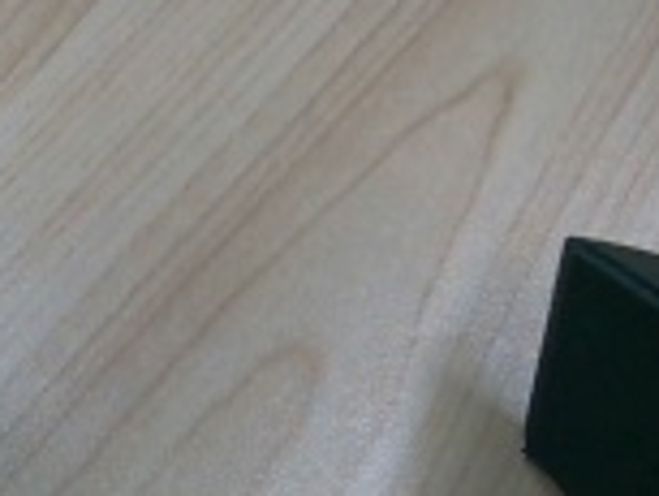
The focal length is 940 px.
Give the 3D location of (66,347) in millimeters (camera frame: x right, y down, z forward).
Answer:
(-29, 11, 102)

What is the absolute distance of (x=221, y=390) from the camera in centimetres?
10.3

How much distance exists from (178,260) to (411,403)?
31 millimetres

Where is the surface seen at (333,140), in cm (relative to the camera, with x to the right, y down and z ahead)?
(0.0, -1.3, 12.3)

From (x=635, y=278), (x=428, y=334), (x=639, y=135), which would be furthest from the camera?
(x=639, y=135)

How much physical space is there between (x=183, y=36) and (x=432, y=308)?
0.158ft

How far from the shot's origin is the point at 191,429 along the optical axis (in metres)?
0.100

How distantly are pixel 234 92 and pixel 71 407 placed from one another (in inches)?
1.86

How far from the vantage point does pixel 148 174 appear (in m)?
0.115

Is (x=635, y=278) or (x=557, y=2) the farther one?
(x=557, y=2)

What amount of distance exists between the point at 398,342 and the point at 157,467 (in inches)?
1.24

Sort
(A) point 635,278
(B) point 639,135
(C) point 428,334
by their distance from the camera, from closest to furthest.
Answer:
(A) point 635,278, (C) point 428,334, (B) point 639,135

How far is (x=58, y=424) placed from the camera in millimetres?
97

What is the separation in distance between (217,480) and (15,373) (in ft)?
0.083

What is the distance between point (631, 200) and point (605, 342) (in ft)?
0.133

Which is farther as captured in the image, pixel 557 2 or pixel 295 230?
pixel 557 2

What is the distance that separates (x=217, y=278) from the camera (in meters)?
0.110

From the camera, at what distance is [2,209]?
108mm

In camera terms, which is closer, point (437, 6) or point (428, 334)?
point (428, 334)

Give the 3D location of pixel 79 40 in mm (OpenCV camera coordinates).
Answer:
(-33, -27, 122)

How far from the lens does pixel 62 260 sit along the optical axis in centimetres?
10.6

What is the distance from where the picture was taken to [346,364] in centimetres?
10.9

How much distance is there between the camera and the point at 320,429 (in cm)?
10.4
